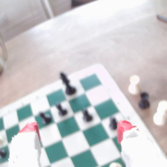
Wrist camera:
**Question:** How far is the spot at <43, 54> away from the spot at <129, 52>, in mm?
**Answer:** I get 198 millimetres.

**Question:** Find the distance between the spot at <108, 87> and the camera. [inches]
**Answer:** Maybe 13.6 inches.

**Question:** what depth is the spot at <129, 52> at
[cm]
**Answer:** 38.6 centimetres or so.

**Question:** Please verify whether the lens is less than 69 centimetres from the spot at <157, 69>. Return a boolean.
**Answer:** True

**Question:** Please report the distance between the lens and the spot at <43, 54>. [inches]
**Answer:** About 17.3 inches from the camera.

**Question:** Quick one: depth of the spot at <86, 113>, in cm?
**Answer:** Close to 30.9 centimetres.

